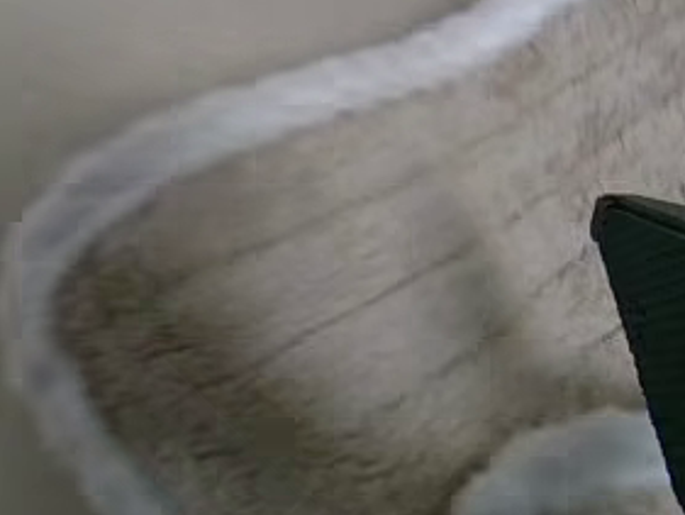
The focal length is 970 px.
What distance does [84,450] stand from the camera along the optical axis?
12.4cm

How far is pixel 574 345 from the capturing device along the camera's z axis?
155 millimetres

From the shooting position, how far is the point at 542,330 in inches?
6.09

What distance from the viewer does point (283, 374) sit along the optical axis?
0.456ft

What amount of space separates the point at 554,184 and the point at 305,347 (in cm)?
5.5

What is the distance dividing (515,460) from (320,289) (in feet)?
0.117

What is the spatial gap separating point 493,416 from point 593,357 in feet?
0.065

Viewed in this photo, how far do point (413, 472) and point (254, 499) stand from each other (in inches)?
0.88

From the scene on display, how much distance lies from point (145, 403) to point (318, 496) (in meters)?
0.026

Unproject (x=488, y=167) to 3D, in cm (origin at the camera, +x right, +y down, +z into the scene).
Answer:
(2.4, -1.5, 16.7)

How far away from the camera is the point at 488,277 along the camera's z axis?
0.514 ft

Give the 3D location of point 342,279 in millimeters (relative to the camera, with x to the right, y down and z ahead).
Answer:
(0, 3, 149)

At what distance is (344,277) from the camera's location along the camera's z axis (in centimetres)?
14.9

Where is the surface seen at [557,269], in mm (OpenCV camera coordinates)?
(33, 2, 161)

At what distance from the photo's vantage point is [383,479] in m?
0.137

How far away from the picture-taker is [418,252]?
0.155 metres

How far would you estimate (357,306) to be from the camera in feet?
0.483
